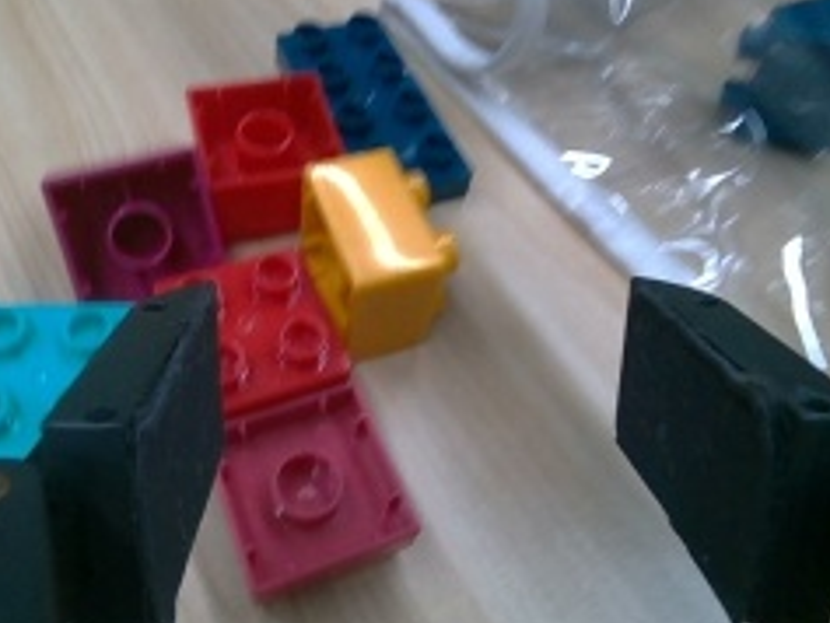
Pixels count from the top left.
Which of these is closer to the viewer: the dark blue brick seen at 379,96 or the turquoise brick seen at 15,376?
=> turquoise brick
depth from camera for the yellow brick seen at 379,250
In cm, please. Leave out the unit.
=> 14.7
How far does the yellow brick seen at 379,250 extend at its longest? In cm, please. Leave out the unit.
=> 4.2
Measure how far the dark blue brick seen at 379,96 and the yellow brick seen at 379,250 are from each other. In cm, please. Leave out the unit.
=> 6.8
